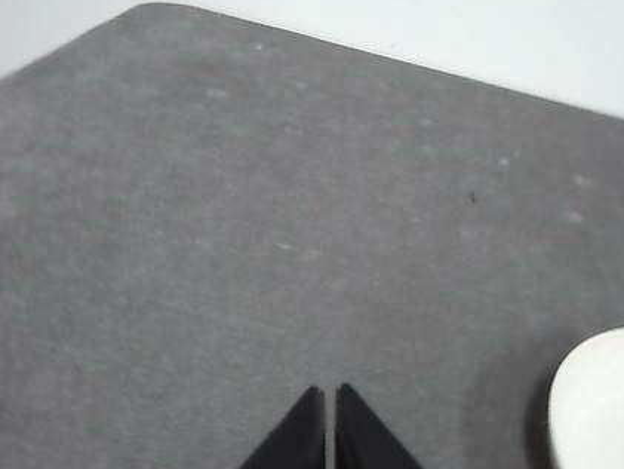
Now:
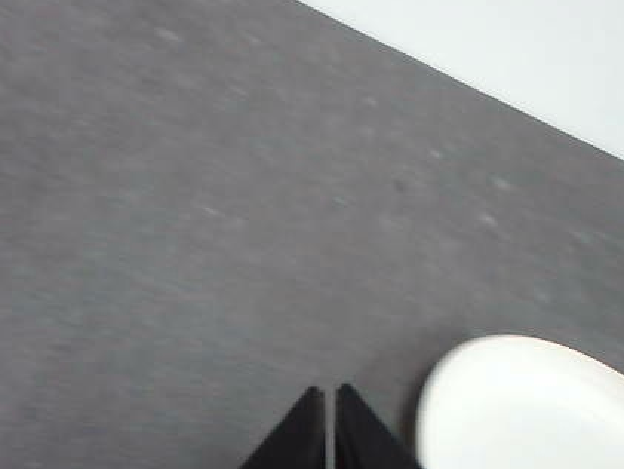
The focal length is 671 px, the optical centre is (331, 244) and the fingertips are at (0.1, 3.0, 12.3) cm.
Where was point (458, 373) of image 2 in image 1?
[580, 373]
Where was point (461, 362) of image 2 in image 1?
[581, 361]
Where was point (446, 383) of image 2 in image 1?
[569, 385]
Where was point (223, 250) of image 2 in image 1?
[303, 281]
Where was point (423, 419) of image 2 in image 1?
[552, 427]
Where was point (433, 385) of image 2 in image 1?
[555, 390]
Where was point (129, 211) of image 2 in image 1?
[204, 257]
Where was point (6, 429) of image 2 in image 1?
out of view
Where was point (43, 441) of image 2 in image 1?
out of view
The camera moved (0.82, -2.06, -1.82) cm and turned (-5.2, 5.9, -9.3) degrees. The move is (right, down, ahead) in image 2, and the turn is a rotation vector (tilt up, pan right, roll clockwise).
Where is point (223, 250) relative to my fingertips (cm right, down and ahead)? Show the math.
Same point in image 1: (303, 281)
Lens distortion: small
With the camera's turn undone = (303, 281) rotated by (5.2, -5.9, 9.3) degrees = (233, 210)
Parallax in y = 210 - 250 = -40 px
Pixels from centre = 210 - 244 = -34 px
Depth = (focal length · move down - pixels from centre · move ahead) / parallax = (671 · (-2.06) - (-34) · (-1.82)) / (-40) = (-1382.26 - 61.88) / (-40) = -1444.14 / (-40) = 36.1 cm
Right of the camera = (x - centre x) · depth / focal length = (223 - 331) · 36.1 / 671 = -5.8 cm
Down from the camera = (y - centre y) · depth / focal length = (250 - 244) · 36.1 / 671 = 0.3 cm
From the fingertips = (right, down, depth) - fingertips = (-5.8, 0.3, 36.1) - (0.1, 3.0, 12.3) = (-5.9, -2.7, 23.8) cm
Between the fingers? no
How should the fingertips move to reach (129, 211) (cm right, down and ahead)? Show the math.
Same point in image 1: (204, 257)
Lens distortion: small
With the camera's turn undone = (204, 257) rotated by (5.2, -5.9, 9.3) degrees = (135, 169)
Parallax in y = 169 - 211 = -42 px
Pixels from centre = 169 - 244 = -75 px
Depth = (focal length · move down - pixels from centre · move ahead) / parallax = (671 · (-2.06) - (-75) · (-1.82)) / (-42) = (-1382.26 - 136.5) / (-42) = -1518.76 / (-42) = 36.2 cm
Right of the camera = (x - centre x) · depth / focal length = (129 - 331) · 36.2 / 671 = -10.9 cm
Down from the camera = (y - centre y) · depth / focal length = (211 - 244) · 36.2 / 671 = -1.8 cm
From the fingertips = (right, down, depth) - fingertips = (-10.9, -1.8, 36.2) - (0.1, 3.0, 12.3) = (-11.0, -4.8, 23.9) cm
Between the fingers? no
